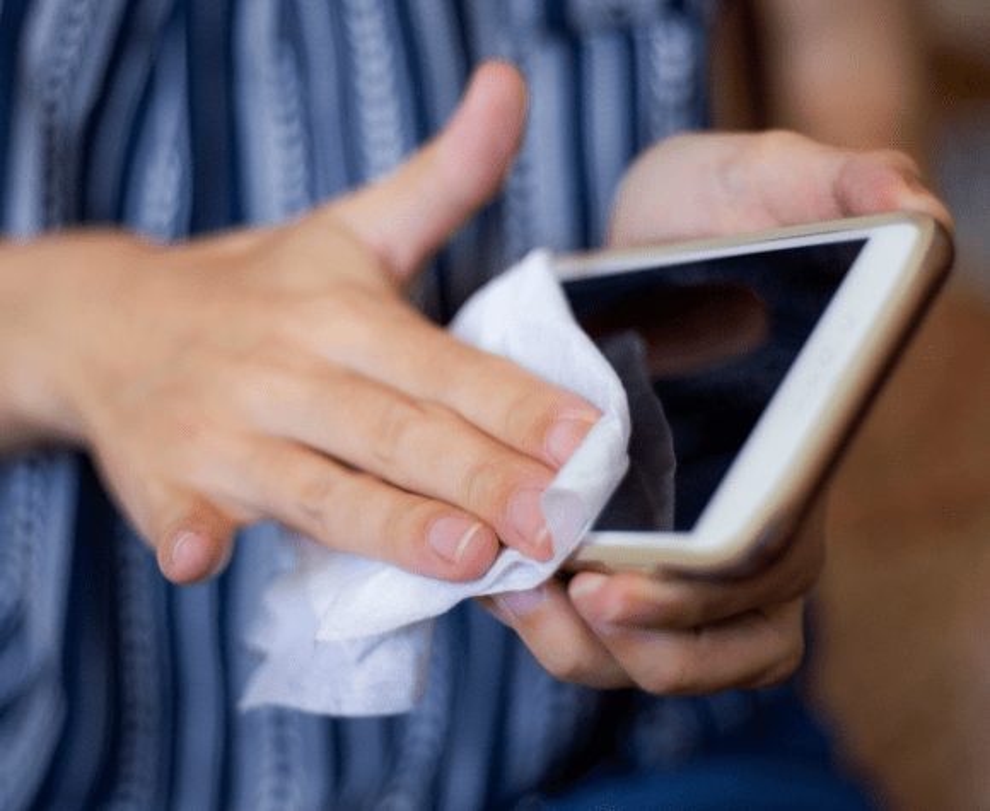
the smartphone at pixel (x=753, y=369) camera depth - 39.3 centimeters
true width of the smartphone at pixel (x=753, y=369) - 7.2 centimeters
